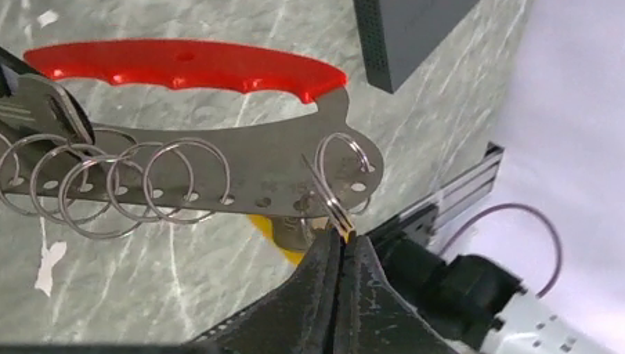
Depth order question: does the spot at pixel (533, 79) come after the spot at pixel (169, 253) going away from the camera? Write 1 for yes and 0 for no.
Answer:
1
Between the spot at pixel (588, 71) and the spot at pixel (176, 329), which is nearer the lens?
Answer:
The spot at pixel (176, 329)
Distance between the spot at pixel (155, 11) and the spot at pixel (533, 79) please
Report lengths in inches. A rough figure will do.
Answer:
About 24 inches
